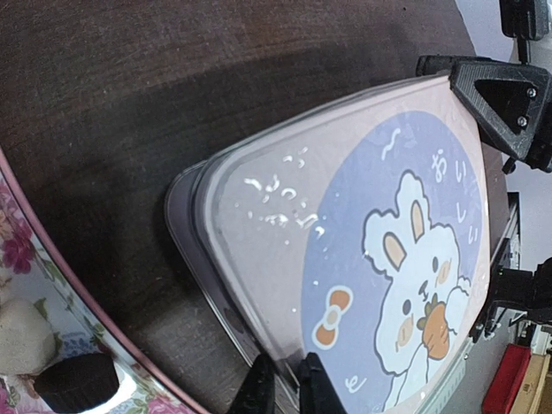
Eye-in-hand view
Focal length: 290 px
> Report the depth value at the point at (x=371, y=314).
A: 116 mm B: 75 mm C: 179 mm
A
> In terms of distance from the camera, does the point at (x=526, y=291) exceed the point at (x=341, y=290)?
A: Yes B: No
A
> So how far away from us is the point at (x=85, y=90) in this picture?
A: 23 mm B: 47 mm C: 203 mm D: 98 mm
D
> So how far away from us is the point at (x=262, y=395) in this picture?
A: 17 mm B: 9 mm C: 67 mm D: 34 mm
C
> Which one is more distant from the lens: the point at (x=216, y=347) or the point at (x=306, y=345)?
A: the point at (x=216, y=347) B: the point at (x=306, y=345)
A
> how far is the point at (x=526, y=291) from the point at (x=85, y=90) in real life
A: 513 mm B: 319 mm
A
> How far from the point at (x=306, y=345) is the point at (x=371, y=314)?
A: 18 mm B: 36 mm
B
